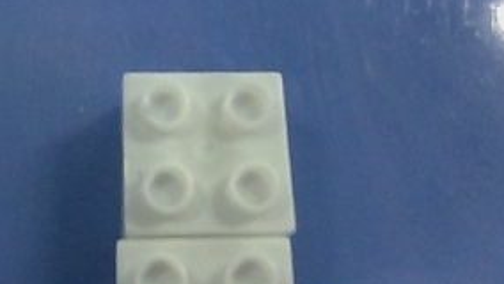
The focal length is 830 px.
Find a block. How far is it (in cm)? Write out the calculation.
Position in the image: (204, 134)
Edges: (123, 155), (288, 155)
Span in the image = 288 - 123 = 165 px
Real span ≈ 3.1 cm
Depth = focal length · real span / span in the image = 830 · 3.1 / 165 = 15.6 cm
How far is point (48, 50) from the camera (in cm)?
18.5
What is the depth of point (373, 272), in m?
0.170
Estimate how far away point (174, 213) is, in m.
0.151
